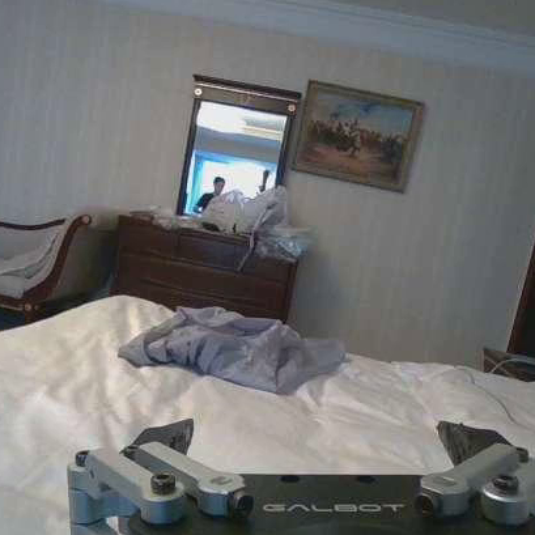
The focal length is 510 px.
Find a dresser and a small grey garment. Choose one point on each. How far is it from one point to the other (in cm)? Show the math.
Dresser: pixel (173, 268), depth ≈ 322.8 cm
Small grey garment: pixel (258, 353), depth ≈ 123.9 cm
Difference across the image ≈ 76.0 cm
Depth difference = 322.8 - 123.9 = 198.9 cm
Total distance = √(difference across the image² + depth difference²) = √(76.0² + 198.9²) = 212.9 cm
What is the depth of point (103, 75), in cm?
359.6
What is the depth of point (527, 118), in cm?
344.7
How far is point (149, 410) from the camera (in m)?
0.890
